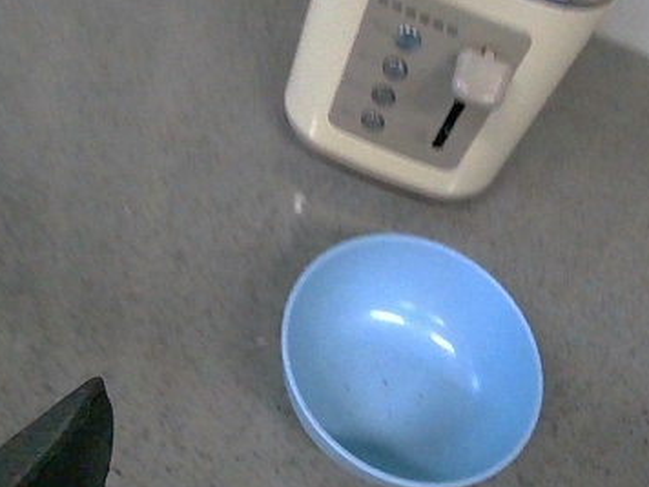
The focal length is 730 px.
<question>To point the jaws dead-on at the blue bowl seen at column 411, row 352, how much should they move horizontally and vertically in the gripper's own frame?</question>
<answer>32 mm to the right, 186 mm down</answer>
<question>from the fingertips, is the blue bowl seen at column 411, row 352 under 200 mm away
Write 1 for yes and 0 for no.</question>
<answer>0</answer>
